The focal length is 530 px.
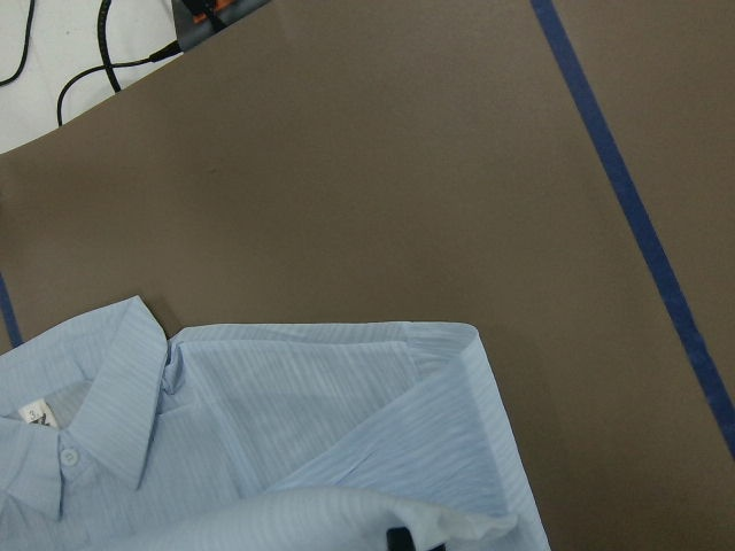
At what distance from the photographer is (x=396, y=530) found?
16.0 centimetres

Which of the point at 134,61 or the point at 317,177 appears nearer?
the point at 317,177

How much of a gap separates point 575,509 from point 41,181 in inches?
15.67

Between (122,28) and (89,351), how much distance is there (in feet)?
0.990

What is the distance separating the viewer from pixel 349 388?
311 millimetres

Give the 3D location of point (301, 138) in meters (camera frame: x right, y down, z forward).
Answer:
(-0.041, -0.083, 0.326)

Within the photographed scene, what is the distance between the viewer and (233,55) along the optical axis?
0.338 meters

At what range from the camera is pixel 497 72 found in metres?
0.296

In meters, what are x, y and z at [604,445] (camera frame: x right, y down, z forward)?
(0.124, 0.090, 0.278)

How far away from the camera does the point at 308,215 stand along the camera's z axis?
0.323 m

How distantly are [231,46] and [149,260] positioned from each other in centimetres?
14.8

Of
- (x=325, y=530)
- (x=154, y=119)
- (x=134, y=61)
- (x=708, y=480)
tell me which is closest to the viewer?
(x=325, y=530)

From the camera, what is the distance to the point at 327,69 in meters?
0.322

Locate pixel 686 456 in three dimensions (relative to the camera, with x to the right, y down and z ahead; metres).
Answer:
(0.161, 0.093, 0.268)

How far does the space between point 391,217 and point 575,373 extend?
0.133m

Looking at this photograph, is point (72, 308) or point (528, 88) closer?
point (528, 88)

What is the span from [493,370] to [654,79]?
17.5 cm

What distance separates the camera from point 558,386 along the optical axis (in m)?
0.285

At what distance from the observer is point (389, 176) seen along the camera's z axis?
0.311m

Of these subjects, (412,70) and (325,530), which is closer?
(325,530)

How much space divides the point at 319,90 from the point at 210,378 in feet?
0.625

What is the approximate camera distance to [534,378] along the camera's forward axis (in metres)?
0.288

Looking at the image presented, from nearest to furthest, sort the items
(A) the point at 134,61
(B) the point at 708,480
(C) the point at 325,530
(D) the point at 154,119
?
1. (C) the point at 325,530
2. (B) the point at 708,480
3. (D) the point at 154,119
4. (A) the point at 134,61
